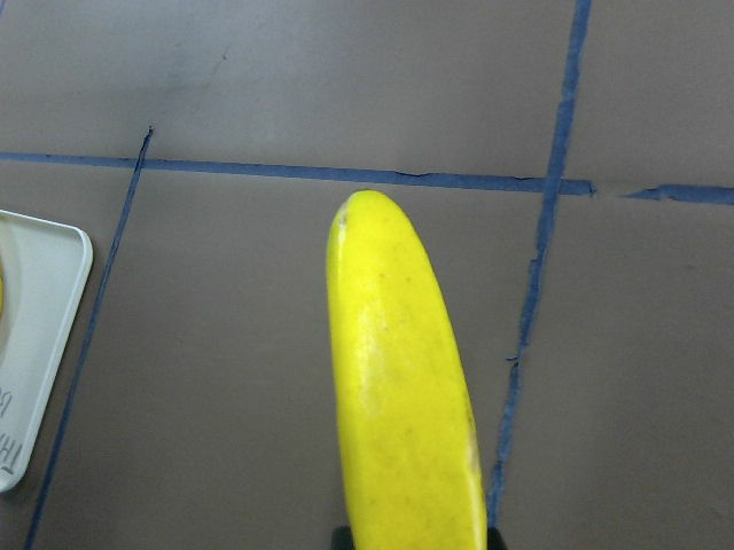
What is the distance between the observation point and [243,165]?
46.6cm

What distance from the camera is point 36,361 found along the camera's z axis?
21.18 inches

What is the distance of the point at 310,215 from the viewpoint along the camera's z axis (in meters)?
0.419

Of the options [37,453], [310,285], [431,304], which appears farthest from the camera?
[37,453]

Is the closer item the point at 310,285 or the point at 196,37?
the point at 310,285

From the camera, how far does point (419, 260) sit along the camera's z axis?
0.558 ft

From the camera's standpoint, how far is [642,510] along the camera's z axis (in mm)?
277

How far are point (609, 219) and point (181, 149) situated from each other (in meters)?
0.385

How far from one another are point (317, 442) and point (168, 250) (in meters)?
0.233

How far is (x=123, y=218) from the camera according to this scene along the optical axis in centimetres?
52.6

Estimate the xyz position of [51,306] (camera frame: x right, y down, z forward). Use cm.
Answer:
(-32.8, 3.5, 54.7)

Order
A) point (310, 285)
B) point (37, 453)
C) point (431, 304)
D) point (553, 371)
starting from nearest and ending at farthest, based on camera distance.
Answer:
point (431, 304), point (553, 371), point (310, 285), point (37, 453)

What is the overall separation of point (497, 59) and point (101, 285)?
0.415 meters

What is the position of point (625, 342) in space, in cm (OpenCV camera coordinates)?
(14.5, 3.9, 29.8)

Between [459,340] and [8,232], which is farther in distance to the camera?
[8,232]

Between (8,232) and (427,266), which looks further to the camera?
(8,232)

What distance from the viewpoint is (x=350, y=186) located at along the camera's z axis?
0.408m

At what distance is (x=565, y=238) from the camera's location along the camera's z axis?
32.5 centimetres

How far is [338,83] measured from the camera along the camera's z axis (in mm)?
436

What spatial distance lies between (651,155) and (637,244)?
5.5 cm

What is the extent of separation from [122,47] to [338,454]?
51.2 cm

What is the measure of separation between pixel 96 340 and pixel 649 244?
18.59 inches

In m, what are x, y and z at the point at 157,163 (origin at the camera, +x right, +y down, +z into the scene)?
(-0.207, -0.108, 0.522)
